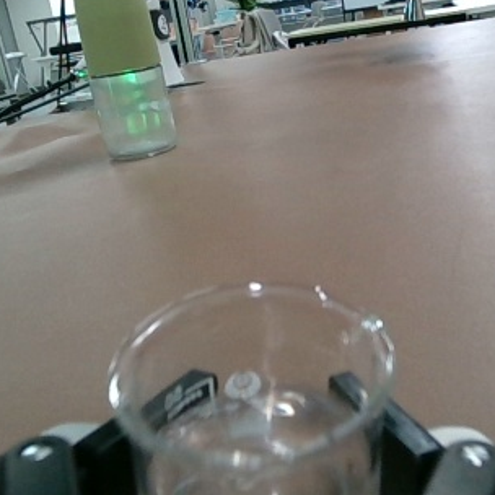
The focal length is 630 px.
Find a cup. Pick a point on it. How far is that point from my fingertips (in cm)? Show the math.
Where the fingertips would meet: pixel (280, 390), depth ≈ 16.4 cm
Cup: pixel (225, 381), depth ≈ 15.3 cm
Ahead = object depth − fingertip depth = 15.3 − 16.4 = -1.1 cm
Right of the fingertips ≈ -1.3 cm
Down from the fingertips ≈ -0.6 cm
Straight-line distance = √(ahead² + right² + down²) = √((-1.1)² + (-1.3)² + (-0.6)²) = 1.8 cm
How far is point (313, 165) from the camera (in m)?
0.48
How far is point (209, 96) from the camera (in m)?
0.99
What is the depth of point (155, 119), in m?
0.62
